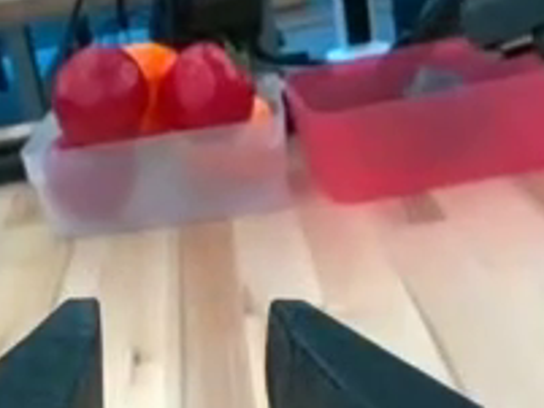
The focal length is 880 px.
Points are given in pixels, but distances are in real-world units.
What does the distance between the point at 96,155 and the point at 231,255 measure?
0.376 ft

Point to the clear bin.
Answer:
(161,171)

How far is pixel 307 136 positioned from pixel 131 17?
4.573 feet

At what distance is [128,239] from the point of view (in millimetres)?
601

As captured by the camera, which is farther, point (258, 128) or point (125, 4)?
point (125, 4)

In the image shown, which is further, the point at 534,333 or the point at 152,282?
the point at 152,282

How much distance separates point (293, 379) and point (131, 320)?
411 mm

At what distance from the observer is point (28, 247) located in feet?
2.00

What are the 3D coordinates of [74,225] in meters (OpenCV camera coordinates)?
(-0.141, 0.015, 0.608)

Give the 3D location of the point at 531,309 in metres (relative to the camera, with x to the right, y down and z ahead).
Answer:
(0.122, 0.051, 0.458)

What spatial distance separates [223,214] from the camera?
60.9 centimetres

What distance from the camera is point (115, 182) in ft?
1.94

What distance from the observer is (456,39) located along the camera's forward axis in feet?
2.26

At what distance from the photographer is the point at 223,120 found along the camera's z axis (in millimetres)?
595

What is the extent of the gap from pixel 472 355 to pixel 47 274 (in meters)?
0.28

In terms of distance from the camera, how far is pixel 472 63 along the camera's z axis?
0.68 metres

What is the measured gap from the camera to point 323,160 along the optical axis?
1.960 feet

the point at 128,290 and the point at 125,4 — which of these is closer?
the point at 128,290
